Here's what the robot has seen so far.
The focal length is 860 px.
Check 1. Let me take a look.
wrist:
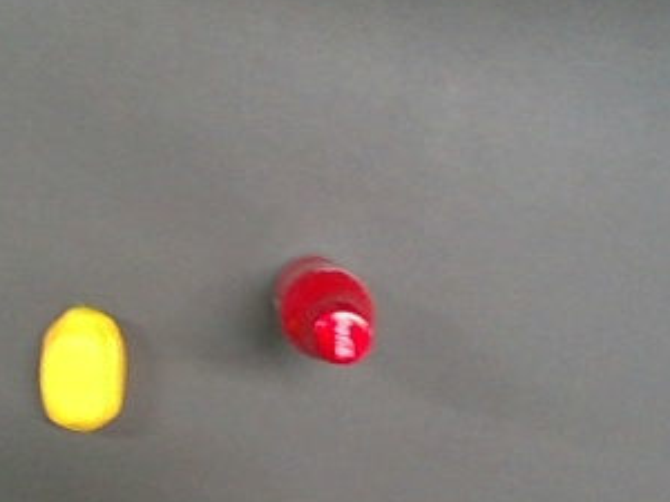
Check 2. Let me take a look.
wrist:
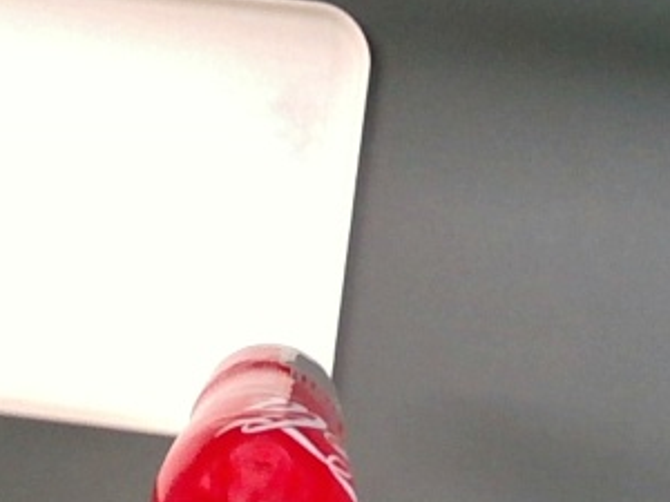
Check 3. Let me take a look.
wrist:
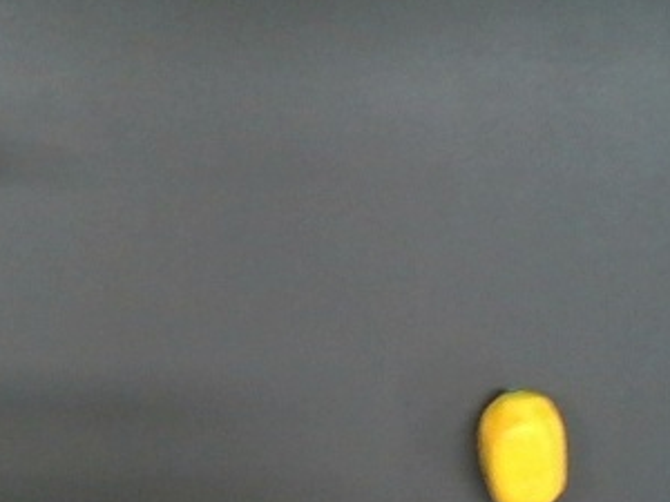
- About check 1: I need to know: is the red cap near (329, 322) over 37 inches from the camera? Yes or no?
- No
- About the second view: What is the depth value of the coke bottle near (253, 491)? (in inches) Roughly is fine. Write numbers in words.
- Seven inches
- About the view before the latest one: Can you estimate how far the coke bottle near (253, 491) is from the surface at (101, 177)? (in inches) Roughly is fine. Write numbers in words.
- Fifteen inches
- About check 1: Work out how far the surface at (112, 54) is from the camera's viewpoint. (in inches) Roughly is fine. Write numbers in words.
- Twenty-two inches
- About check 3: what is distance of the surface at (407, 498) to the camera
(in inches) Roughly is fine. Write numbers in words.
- Twenty-three inches
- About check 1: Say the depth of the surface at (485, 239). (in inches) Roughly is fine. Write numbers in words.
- Twenty-three inches
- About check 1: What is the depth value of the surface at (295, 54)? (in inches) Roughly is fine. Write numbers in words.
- Twenty-two inches
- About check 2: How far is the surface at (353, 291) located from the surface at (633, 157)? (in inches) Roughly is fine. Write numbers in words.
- Seven inches
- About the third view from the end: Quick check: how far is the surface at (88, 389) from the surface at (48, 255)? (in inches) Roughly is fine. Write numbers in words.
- Four inches
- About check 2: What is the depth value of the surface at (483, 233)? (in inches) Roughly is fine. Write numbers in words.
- Twenty-one inches
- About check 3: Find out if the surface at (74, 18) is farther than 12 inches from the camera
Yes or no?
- Yes
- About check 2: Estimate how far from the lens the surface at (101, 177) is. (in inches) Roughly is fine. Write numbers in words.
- Twenty-one inches
